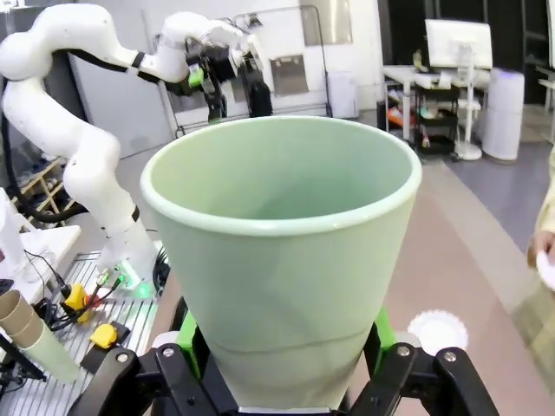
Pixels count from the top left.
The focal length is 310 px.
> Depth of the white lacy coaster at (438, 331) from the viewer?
40.4 cm, roughly.
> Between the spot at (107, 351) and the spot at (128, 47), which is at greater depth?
It would be the spot at (128, 47).
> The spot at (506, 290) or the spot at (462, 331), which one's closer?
I'd say the spot at (462, 331).
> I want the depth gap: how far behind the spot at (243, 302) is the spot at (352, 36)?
That's about 331.1 cm.
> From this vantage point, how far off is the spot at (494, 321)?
About 39.1 cm.
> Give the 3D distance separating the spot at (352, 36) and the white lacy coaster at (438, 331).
Somewhere around 390.6 cm.
